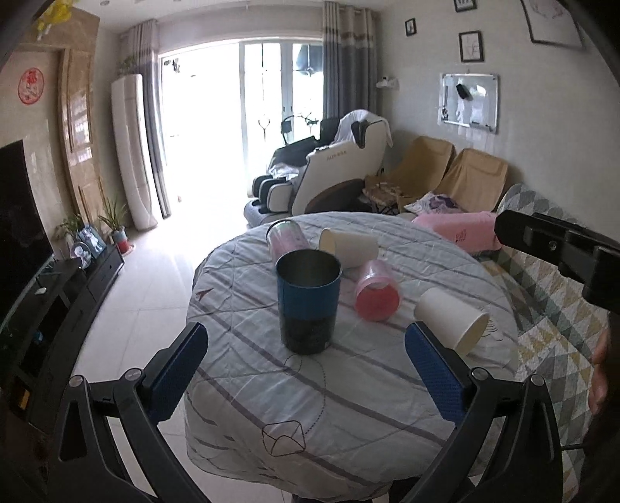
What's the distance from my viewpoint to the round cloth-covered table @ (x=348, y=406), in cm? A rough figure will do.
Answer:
20
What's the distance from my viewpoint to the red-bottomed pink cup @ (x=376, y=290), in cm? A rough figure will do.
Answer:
28
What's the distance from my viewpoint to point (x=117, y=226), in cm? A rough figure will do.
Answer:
169
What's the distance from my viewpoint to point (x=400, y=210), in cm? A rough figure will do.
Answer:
146
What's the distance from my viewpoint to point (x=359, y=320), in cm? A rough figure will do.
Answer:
30
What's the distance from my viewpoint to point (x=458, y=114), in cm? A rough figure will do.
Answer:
126
